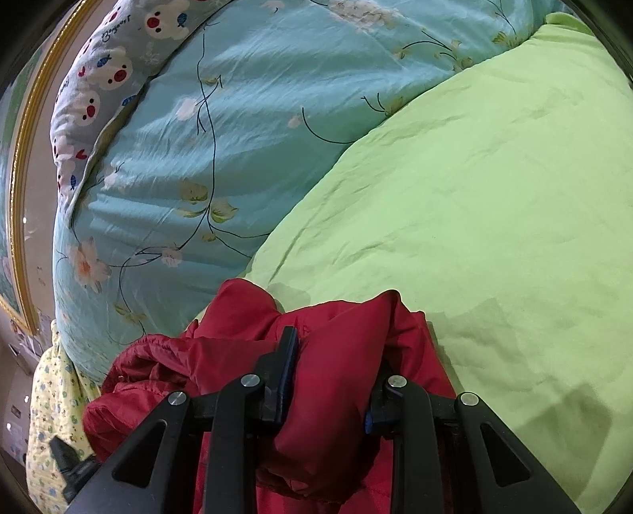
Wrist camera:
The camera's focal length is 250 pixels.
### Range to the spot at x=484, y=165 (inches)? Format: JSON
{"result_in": 5.6}

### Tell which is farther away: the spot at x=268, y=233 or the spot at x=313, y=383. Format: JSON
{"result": "spot at x=268, y=233"}

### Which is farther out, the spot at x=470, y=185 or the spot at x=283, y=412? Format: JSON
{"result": "spot at x=470, y=185"}

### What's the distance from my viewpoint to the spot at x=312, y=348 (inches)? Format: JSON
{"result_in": 3.7}

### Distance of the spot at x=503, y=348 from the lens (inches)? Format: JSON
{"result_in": 3.7}

